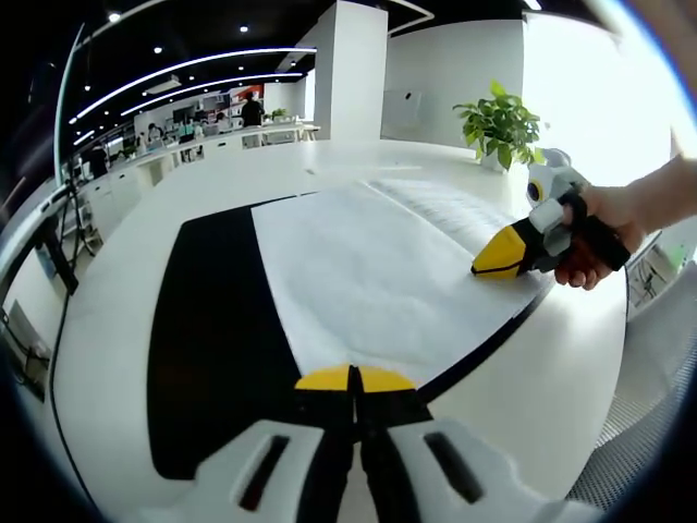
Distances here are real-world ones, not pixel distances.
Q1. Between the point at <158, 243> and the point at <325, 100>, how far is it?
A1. Approx. 2.912 m

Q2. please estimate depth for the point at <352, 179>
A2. Approx. 0.424 m

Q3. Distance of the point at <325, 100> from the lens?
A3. Approx. 2.351 m

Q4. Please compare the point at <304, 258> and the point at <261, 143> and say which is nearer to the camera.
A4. The point at <304, 258>

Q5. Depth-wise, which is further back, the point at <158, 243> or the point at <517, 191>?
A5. The point at <517, 191>

